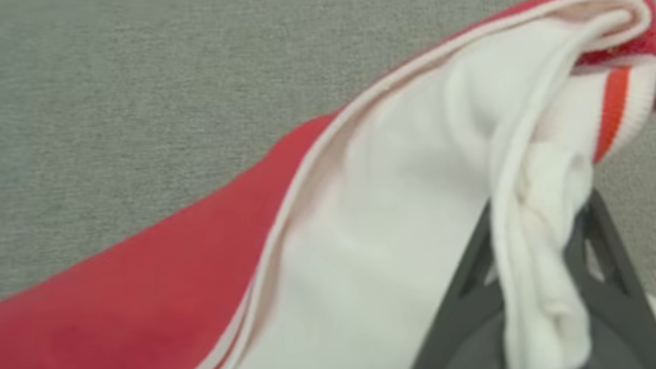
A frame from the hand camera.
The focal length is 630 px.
pixel [17, 211] depth (from camera)	28.6 cm
deeper of pixel [261, 125] and pixel [326, 229]	pixel [261, 125]
depth diff pixel [24, 152] - pixel [371, 155]	16.9 cm
